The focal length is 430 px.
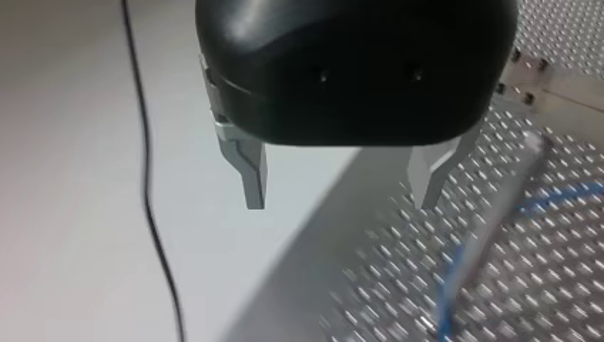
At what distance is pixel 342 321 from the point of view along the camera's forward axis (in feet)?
0.921

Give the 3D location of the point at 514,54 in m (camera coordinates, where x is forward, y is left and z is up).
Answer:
(0.504, -0.241, 0.150)

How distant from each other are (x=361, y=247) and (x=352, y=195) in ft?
0.162

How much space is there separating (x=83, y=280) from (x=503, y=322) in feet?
1.021

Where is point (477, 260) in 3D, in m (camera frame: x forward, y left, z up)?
(0.224, -0.088, -0.039)

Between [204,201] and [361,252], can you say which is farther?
[204,201]

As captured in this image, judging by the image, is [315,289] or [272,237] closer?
[315,289]

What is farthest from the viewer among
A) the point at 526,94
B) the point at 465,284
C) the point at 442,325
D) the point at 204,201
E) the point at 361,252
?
the point at 526,94

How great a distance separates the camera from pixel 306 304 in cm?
28.7

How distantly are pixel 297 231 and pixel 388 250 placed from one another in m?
0.069

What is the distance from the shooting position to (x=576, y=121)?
437mm

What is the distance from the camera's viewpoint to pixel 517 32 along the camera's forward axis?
1.809 feet

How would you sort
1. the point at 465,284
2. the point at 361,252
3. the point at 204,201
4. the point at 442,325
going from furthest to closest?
1. the point at 204,201
2. the point at 361,252
3. the point at 442,325
4. the point at 465,284

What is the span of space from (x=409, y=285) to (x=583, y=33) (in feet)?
1.555

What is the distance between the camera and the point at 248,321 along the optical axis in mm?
277

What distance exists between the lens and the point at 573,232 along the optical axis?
34.2 centimetres

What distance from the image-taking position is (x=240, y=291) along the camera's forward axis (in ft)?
0.952

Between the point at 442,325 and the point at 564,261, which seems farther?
the point at 564,261

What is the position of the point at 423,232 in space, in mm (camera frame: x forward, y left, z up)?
(332, -89, -37)

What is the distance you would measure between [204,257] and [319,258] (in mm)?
82

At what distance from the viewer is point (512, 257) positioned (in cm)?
32.3

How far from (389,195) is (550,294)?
13.3 centimetres

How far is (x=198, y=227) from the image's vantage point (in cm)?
32.3
